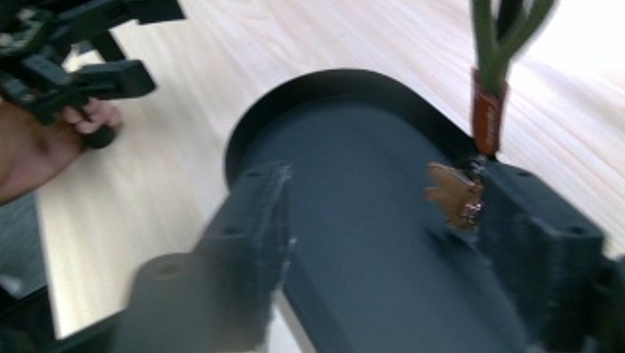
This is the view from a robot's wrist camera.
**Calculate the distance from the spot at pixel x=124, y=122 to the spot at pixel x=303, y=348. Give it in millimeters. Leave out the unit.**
258

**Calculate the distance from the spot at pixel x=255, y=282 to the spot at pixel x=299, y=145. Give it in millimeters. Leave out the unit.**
263

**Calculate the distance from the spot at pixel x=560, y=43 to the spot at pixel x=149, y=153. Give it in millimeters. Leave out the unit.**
369

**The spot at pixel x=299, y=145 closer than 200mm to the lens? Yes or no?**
no

